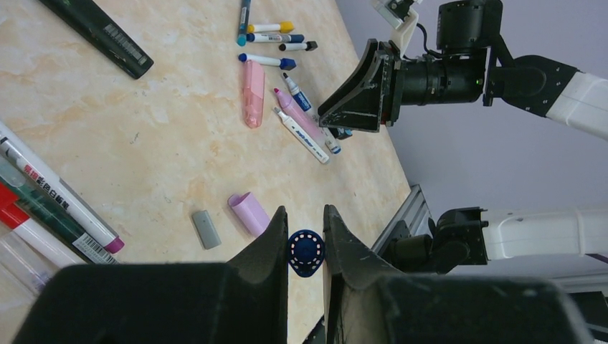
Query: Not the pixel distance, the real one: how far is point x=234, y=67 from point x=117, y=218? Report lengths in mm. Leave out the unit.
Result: 210
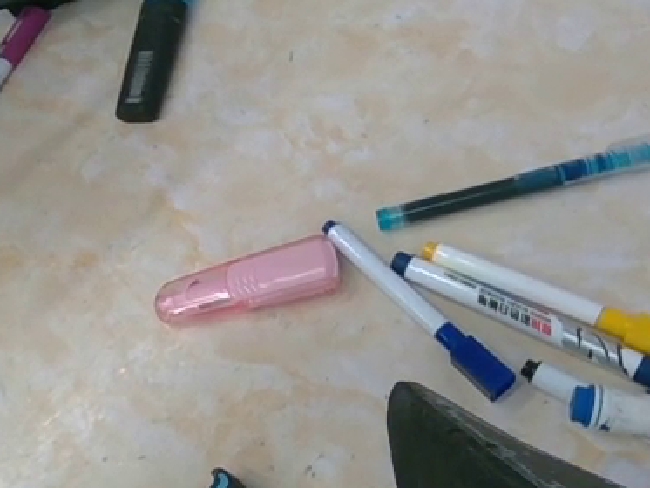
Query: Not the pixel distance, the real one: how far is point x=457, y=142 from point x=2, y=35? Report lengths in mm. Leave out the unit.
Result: 295
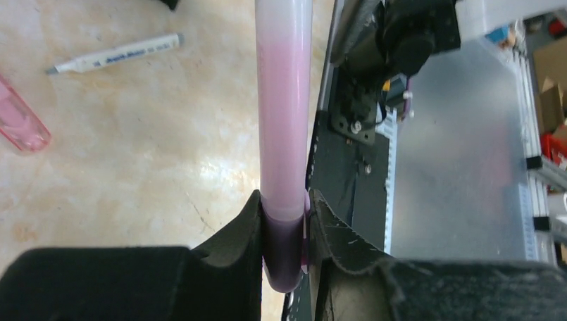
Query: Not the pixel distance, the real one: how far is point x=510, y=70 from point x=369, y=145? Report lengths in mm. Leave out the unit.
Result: 545
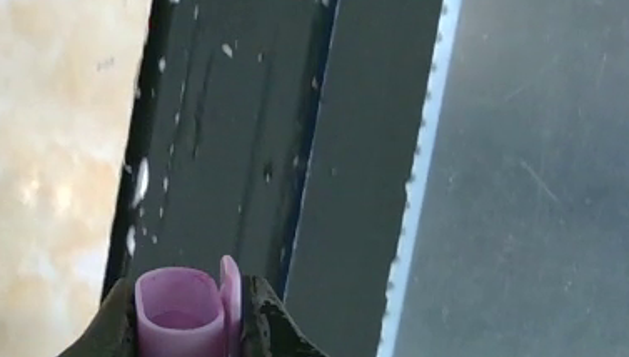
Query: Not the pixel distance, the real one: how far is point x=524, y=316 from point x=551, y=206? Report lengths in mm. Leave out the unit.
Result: 53
